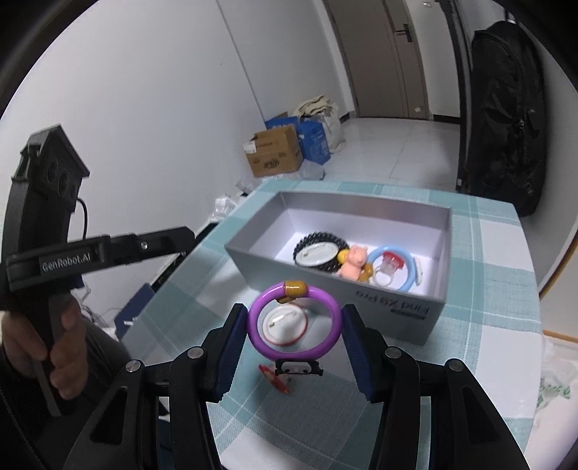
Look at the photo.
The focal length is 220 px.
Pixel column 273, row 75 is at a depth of 1.15 metres.
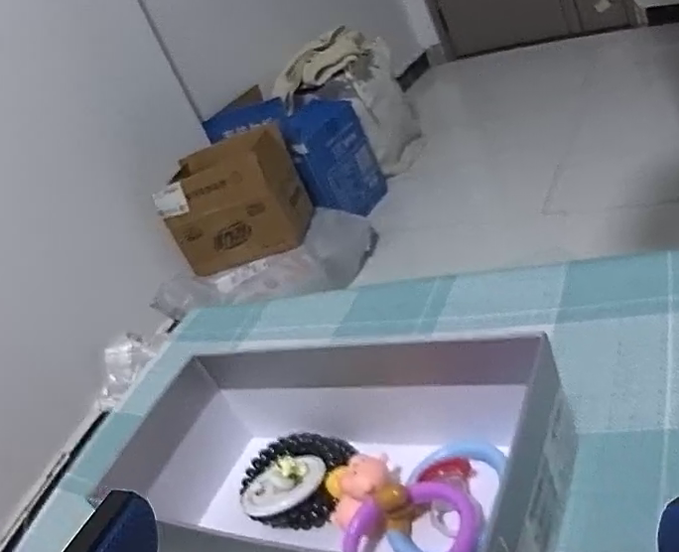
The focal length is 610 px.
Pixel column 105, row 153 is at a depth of 1.20 metres.
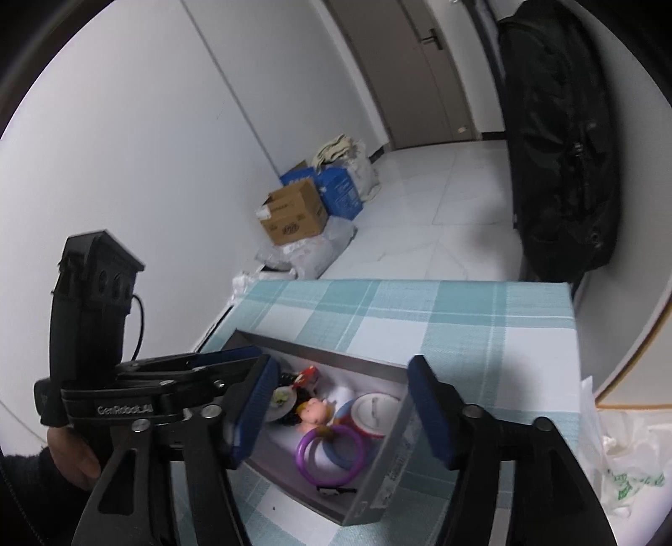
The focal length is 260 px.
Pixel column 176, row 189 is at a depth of 0.83 metres.
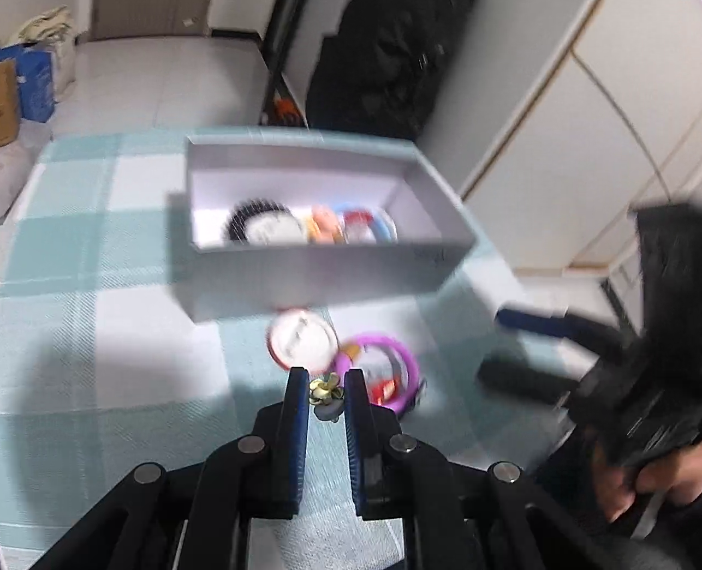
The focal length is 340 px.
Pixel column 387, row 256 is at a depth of 0.19 metres.
